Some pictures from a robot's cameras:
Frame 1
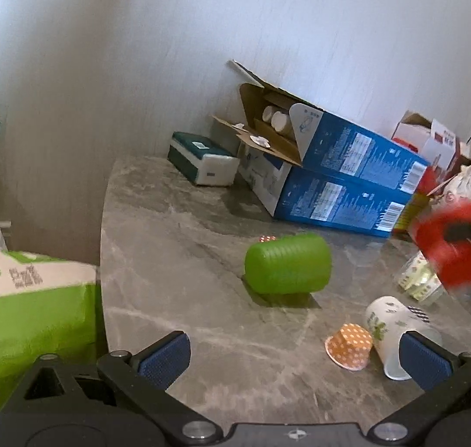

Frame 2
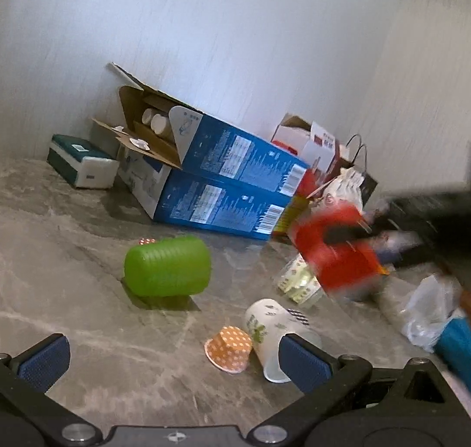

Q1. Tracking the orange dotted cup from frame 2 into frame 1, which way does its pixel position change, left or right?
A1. right

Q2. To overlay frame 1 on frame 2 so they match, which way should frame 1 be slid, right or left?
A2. left

